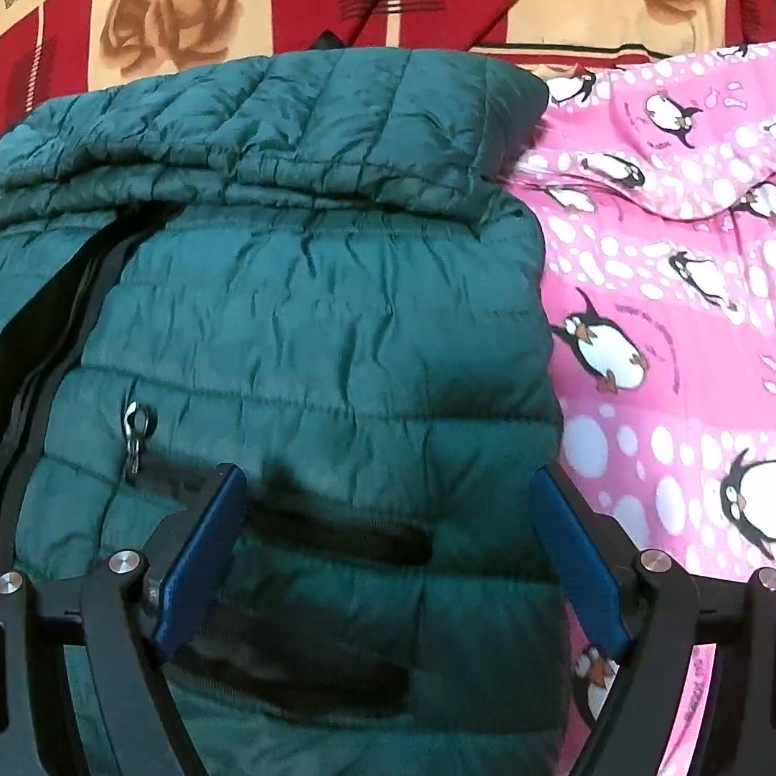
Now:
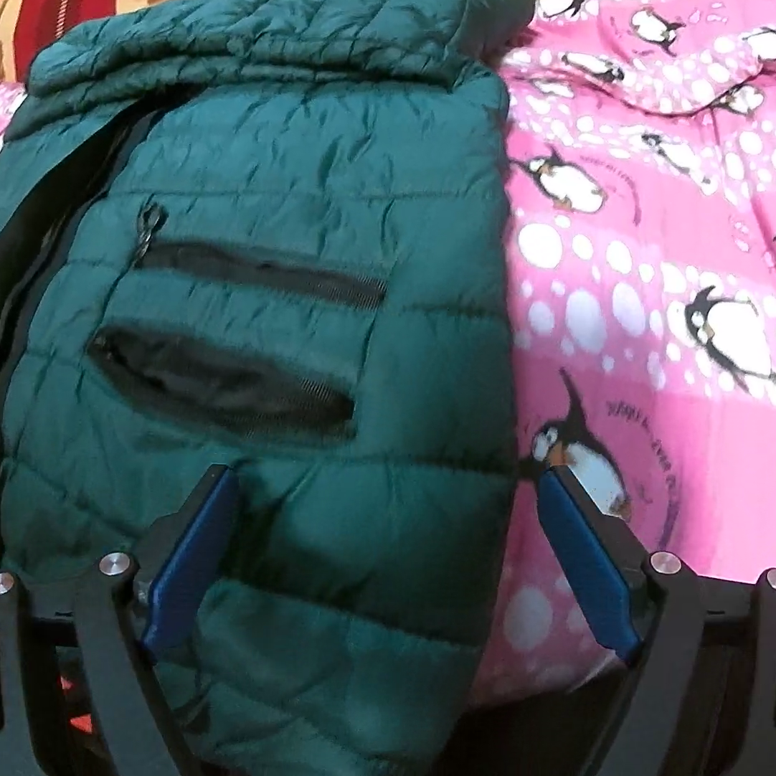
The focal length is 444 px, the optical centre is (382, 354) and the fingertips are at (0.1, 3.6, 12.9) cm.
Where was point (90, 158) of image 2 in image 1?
[56, 301]
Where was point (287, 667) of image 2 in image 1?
out of view
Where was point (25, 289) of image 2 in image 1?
[2, 476]
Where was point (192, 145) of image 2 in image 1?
[176, 307]
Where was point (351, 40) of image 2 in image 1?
[360, 165]
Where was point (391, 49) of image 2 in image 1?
[409, 180]
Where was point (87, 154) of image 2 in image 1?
[52, 297]
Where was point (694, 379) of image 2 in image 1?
[726, 561]
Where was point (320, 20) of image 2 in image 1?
[319, 130]
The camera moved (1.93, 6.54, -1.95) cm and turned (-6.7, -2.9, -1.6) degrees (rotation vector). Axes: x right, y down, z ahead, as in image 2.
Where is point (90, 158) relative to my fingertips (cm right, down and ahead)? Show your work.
Same point in image 1: (56, 301)
Lens distortion: too large to triangulate
Depth by eye ≈ 20.4 cm
Right of the camera ≈ -17.5 cm
Down from the camera ≈ -11.8 cm
From the fingertips = (right, down, depth) − fingertips = (-17.5, -11.8, 20.4) − (0.1, 3.6, 12.9) = (-17.6, -15.4, 7.5) cm
Between the fingers? no
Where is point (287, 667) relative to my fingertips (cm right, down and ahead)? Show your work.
Same point in image 1: out of view, so can't triangulate
Depth by eye ≈ 10.0 cm
Right of the camera ≈ -2.7 cm
Down from the camera ≈ 8.8 cm
From the fingertips = (right, down, depth) − fingertips = (-2.7, 8.8, 10.0) − (0.1, 3.6, 12.9) = (-2.8, 5.2, -2.9) cm
Between the fingers? no
